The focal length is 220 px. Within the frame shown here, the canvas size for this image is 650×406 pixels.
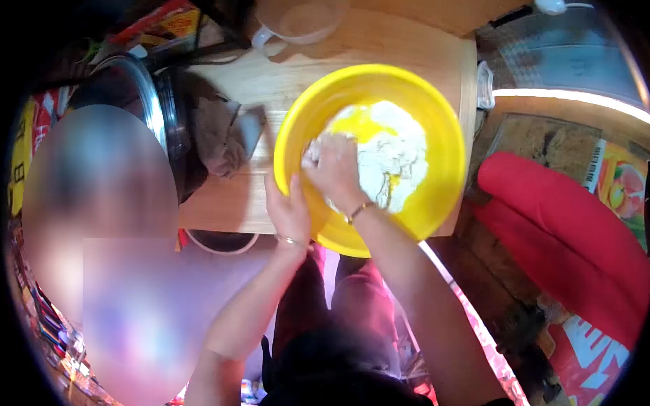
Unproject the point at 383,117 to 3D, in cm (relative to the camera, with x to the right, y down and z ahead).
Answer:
(10.9, -16.3, 37.5)

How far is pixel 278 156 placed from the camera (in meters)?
0.297

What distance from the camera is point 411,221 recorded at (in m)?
0.380

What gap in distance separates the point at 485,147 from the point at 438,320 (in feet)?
1.960

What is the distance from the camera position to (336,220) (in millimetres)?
368

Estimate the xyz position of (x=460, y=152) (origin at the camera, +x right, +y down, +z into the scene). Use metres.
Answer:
(0.220, -0.085, 0.293)

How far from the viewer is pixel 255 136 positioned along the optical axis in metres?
0.384

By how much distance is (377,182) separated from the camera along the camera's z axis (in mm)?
380

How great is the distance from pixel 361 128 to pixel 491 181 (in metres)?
0.302

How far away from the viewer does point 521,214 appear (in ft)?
0.882

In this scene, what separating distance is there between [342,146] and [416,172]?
0.166m

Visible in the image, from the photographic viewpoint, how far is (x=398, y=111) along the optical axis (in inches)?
14.72

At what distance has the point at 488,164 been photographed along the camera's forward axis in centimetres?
36.9

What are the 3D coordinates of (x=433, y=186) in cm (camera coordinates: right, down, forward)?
(19.8, -3.1, 35.6)

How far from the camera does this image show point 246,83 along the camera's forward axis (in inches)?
13.64
